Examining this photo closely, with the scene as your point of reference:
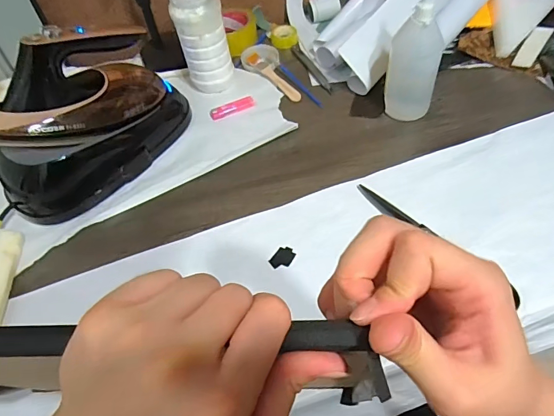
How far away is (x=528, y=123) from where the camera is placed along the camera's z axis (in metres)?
0.649

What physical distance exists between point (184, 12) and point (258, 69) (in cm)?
16.6

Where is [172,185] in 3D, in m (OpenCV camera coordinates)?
(-0.160, -0.034, 0.652)

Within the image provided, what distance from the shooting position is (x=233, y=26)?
0.854 m

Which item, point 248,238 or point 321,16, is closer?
point 248,238

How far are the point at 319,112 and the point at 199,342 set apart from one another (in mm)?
606

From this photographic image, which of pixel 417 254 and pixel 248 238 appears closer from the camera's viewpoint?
pixel 417 254

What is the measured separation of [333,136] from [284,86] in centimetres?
14.6

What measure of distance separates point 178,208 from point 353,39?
1.287ft

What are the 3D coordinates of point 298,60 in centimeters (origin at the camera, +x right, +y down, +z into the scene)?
(4.1, -27.7, 80.5)

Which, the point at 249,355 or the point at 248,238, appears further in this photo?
the point at 248,238

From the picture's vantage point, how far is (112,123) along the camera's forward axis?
619 mm

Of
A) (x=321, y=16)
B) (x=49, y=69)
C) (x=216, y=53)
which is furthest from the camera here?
(x=321, y=16)

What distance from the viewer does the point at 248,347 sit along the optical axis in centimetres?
15.6

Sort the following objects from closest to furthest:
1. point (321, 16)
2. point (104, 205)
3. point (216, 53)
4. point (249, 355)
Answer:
point (249, 355) → point (104, 205) → point (216, 53) → point (321, 16)

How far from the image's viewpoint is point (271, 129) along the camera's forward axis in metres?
0.697

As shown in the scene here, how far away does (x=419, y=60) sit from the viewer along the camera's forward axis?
2.006ft

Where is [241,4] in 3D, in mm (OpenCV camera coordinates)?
(-70, -402, 854)

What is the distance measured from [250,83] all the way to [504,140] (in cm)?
43.4

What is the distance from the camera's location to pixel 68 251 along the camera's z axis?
590mm

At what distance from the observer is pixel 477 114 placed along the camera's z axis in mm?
693

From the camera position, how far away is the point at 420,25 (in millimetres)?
575

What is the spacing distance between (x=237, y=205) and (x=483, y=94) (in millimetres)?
466
